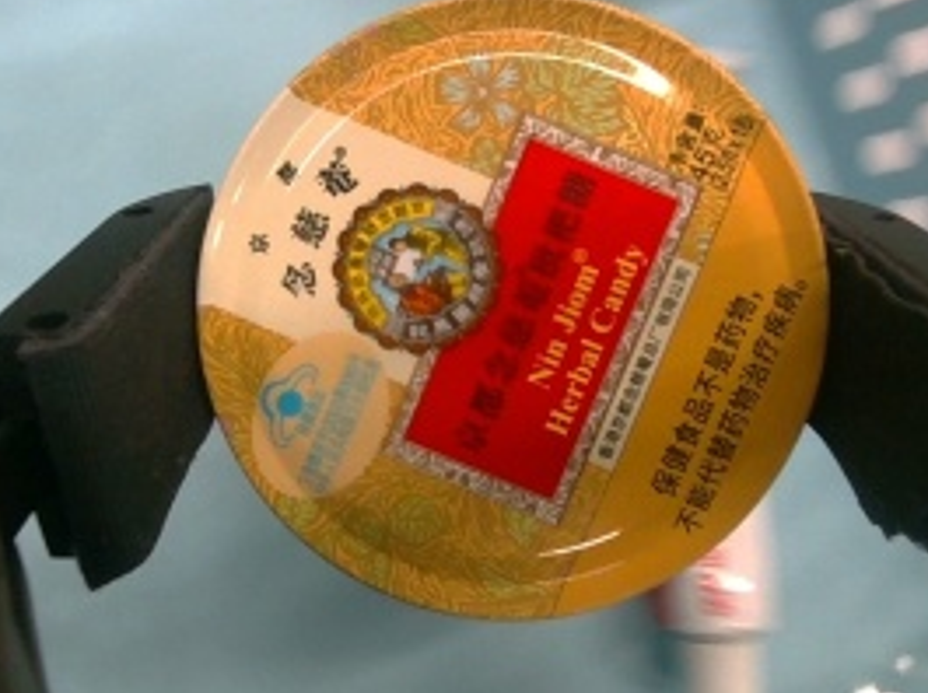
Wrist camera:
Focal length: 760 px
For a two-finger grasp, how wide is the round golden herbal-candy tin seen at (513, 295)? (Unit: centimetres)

about 6.5 cm

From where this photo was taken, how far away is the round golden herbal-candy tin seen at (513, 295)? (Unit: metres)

about 0.077 m

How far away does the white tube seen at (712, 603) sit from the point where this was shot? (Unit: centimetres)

about 13.8 cm

